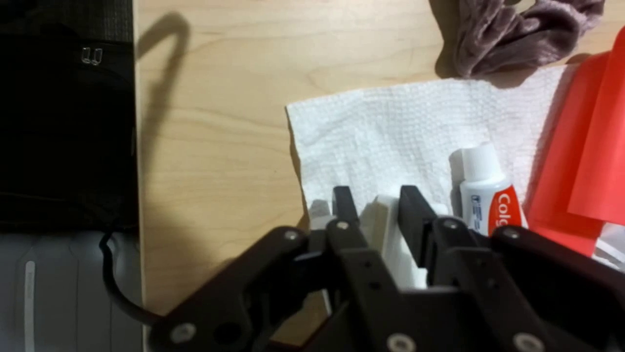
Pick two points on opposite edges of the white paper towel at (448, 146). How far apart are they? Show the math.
Real size ≈ 14.1 cm
Edge pixels: (300, 164), (548, 135)
Size in the image = sqrt((548 - 300)^2 + (164 - 135)^2) = 250 px
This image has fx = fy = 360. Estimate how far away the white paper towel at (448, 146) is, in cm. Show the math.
Depth = focal length * real size / size in the image = 360 * 14.1 / 250 = 20.3 cm
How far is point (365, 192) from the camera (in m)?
0.19
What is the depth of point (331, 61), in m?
0.18
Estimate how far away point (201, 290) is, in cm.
9.4
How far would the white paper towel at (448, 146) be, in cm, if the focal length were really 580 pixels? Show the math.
Depth = focal length * real size / size in the image = 580 * 14.1 / 250 = 32.7 cm
